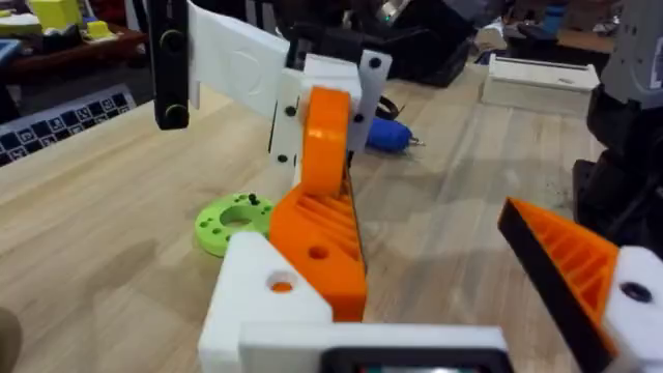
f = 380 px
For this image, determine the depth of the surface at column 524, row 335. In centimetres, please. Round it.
32 centimetres
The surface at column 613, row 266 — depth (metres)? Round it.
0.15 metres
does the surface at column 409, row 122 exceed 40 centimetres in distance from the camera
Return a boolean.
true
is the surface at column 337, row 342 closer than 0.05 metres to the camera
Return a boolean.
false
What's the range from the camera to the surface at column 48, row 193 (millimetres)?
471 millimetres
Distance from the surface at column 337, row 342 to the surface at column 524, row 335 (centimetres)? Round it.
28 centimetres
